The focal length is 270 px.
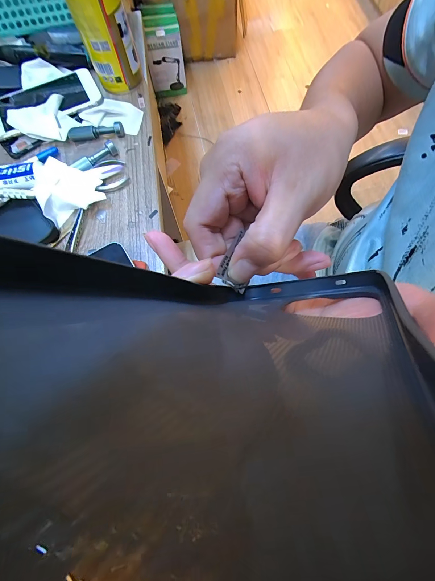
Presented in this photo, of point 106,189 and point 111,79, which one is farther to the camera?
point 111,79

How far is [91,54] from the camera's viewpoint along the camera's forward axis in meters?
0.357

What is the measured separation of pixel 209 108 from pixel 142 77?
3.793 ft

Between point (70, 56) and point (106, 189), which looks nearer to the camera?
point (106, 189)

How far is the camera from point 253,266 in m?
0.156

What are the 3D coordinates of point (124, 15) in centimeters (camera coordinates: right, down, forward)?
(-11.6, -34.3, 33.3)

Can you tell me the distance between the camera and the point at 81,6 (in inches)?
12.22

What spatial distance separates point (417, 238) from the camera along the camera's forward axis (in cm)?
24.0

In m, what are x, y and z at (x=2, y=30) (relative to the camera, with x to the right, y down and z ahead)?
(-0.334, -0.403, 0.416)

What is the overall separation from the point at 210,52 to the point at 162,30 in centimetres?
40.3

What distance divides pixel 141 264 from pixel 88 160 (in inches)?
7.28

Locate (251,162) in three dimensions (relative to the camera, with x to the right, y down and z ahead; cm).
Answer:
(1.9, -7.0, 14.7)

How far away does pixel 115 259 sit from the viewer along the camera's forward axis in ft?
0.844

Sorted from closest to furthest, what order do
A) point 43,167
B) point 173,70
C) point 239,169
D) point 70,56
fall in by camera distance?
1. point 239,169
2. point 43,167
3. point 70,56
4. point 173,70

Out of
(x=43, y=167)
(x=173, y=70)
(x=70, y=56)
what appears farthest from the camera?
(x=173, y=70)

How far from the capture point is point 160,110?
1.300 m

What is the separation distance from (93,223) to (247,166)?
9.86 inches

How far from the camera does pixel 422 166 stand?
242mm

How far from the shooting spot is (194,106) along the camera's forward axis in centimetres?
135.4

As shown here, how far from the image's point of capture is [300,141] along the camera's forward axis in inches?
5.86

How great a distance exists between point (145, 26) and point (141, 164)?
4.445 ft

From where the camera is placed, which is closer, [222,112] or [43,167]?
[43,167]

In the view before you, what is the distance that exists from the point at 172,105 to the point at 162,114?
0.359 feet
